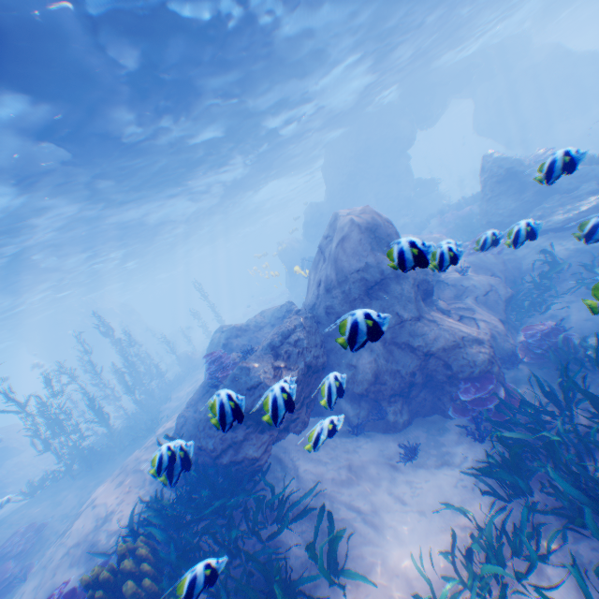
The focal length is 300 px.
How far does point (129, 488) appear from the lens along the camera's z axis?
895 centimetres

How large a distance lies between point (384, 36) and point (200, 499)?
21804 millimetres

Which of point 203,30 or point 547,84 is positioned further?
point 547,84

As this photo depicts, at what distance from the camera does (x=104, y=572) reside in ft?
17.2

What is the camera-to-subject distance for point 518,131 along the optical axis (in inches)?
1209

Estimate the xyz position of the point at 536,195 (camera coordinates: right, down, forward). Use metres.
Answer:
(10.82, -4.76, 13.66)

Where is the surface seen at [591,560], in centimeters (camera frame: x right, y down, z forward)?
(394, 352, 404)

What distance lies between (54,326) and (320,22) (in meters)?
42.5

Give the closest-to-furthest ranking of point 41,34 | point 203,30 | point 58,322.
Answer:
point 41,34 → point 203,30 → point 58,322

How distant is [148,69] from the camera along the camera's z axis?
32.3 feet

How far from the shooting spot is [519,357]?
7961mm

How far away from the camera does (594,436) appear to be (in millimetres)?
5344

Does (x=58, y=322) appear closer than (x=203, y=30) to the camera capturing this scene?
No

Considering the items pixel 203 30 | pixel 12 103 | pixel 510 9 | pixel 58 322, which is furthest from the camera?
pixel 58 322

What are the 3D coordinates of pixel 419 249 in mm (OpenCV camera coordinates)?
(1052, -438, 2619)

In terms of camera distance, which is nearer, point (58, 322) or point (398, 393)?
point (398, 393)

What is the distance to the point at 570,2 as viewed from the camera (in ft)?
94.2

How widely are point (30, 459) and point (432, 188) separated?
42.5 metres

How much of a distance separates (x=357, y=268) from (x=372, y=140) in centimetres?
2642

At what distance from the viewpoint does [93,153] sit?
1233 centimetres

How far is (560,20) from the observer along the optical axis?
33219 mm

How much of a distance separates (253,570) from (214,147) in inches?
749

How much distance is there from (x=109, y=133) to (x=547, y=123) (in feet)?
123
